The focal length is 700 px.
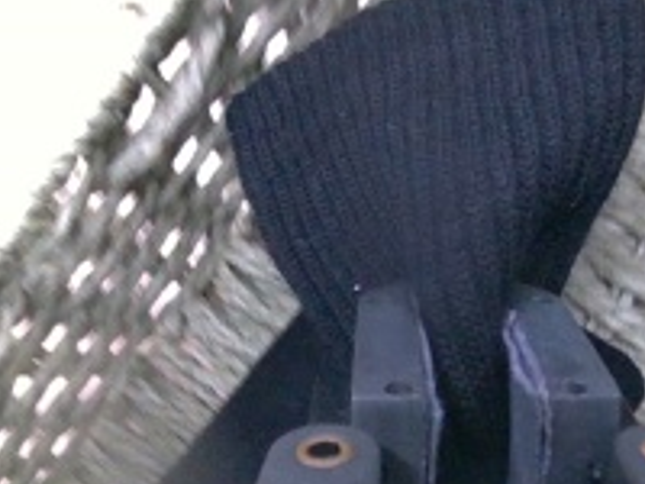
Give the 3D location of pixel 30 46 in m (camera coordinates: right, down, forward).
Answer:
(-0.085, -0.057, 0.219)

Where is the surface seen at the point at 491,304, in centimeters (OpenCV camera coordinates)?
(2.4, 0.9, 9.7)

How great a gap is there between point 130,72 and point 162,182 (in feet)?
0.08

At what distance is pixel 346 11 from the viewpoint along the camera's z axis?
0.15 m

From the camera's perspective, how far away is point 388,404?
0.07m

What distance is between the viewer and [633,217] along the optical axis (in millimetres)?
143

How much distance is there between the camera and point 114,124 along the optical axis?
12.0 centimetres

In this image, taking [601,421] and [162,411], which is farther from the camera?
[162,411]

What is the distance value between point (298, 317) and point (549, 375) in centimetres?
8.7

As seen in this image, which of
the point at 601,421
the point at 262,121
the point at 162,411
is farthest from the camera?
the point at 162,411

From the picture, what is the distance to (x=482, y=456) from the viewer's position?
3.85 inches

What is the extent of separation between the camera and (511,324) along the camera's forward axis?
0.10 meters

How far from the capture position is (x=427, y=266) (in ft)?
0.33

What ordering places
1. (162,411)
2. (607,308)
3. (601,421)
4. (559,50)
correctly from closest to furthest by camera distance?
(601,421)
(559,50)
(607,308)
(162,411)

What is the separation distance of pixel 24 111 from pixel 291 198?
129 mm

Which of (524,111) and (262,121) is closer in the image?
(524,111)

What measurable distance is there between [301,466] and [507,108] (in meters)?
0.06

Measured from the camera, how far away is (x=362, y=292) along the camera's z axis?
112 millimetres

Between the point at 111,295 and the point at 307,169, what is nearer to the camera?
the point at 307,169

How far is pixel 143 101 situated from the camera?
0.12m

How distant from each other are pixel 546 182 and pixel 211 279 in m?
0.10

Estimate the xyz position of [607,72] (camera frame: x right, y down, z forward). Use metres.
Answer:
(0.039, -0.023, 0.094)
